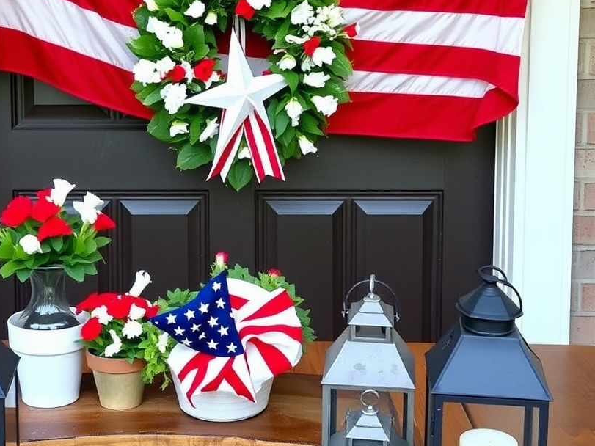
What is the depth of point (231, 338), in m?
1.25
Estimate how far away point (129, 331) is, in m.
1.32
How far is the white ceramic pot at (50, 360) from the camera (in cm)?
133.6
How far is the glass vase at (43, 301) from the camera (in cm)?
134.0
